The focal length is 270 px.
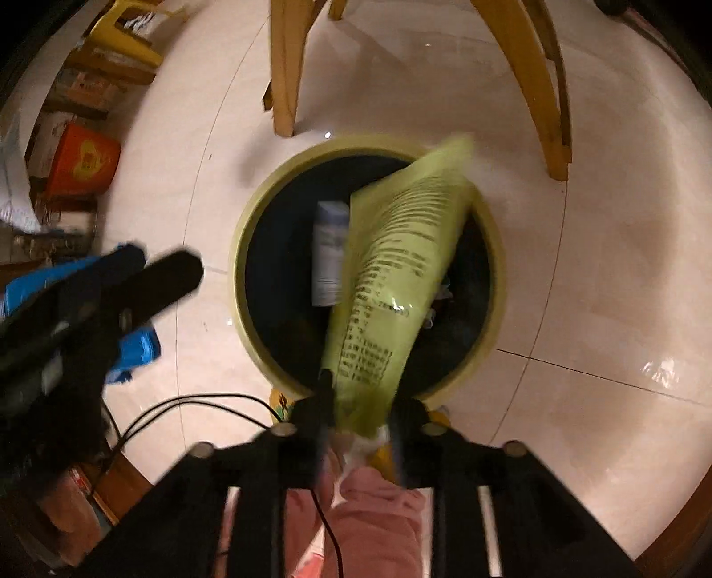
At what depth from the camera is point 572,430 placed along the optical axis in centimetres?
38.7

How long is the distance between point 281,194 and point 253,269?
7.5 centimetres

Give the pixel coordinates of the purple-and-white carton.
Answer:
(329,254)

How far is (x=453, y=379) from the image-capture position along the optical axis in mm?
204

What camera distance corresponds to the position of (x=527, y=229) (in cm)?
37.4

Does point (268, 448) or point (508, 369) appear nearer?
point (268, 448)

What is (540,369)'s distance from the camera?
39.7 centimetres

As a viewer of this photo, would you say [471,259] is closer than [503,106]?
Yes

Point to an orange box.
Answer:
[80,160]

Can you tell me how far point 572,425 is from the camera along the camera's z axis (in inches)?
15.23

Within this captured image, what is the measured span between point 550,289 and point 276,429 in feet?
1.53

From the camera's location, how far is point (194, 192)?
1.756ft

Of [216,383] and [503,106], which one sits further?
[216,383]

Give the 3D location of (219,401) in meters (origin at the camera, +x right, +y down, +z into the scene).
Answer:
(-0.353, 0.243, 0.603)

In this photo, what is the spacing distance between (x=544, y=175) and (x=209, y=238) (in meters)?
0.69

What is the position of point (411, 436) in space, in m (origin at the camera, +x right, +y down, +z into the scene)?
(0.019, 0.045, 0.085)

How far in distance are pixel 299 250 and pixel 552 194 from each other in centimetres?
42.5

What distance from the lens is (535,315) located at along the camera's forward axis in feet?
1.28

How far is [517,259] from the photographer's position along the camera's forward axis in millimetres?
386

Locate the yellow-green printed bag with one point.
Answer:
(396, 285)
